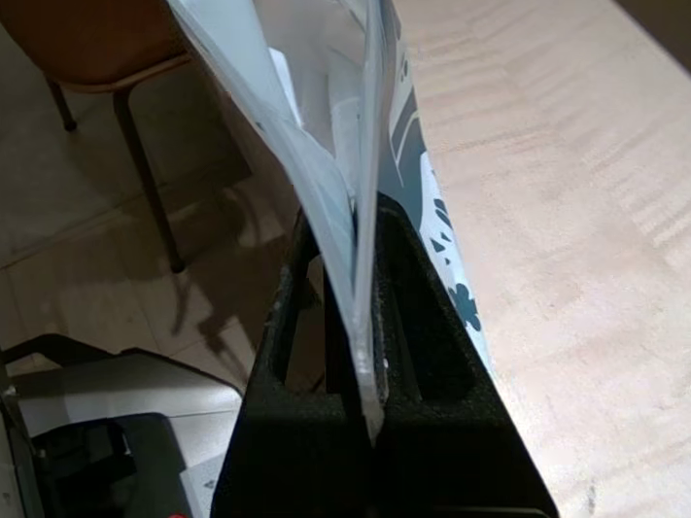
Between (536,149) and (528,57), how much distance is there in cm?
5.8

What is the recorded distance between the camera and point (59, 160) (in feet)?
4.082

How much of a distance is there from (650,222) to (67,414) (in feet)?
2.326

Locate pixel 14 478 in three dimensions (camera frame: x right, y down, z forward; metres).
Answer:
(-0.234, 0.156, 0.433)

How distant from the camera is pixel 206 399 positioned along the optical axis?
77.3 cm

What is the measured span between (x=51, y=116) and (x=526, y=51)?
4.002ft

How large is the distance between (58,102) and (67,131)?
6.5 centimetres

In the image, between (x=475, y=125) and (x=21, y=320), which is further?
(x=21, y=320)

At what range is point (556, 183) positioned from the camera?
0.993ft

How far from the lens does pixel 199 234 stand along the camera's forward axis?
1.173m

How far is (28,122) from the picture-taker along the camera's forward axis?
4.216 feet

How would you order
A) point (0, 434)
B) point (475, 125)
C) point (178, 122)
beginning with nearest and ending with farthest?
point (475, 125) < point (0, 434) < point (178, 122)

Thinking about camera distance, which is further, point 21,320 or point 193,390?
point 21,320

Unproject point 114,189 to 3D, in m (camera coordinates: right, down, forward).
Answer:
(-0.460, -0.138, 1.215)

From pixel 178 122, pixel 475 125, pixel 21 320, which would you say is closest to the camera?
pixel 475 125

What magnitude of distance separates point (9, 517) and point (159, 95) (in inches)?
42.09

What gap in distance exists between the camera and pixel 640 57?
334mm

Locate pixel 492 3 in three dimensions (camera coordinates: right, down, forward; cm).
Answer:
(8.3, -14.4, 34.9)

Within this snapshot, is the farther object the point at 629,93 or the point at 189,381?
the point at 189,381

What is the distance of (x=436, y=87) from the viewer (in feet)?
1.067

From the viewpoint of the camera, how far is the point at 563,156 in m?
0.309

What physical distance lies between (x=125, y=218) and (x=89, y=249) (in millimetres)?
90

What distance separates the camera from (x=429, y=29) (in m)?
0.342
